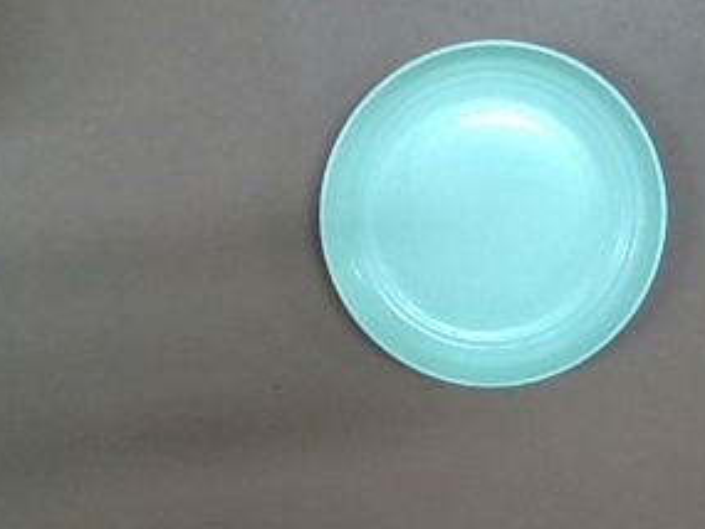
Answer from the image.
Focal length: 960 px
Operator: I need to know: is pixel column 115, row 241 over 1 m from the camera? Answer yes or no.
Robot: no
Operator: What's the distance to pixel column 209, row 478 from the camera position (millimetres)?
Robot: 614 mm
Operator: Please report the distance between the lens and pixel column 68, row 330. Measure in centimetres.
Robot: 60.7 cm
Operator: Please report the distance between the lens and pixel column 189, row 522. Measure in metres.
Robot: 0.621 m
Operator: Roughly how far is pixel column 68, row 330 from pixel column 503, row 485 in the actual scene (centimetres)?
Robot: 28.7 cm
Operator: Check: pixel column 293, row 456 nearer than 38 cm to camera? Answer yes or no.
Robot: no
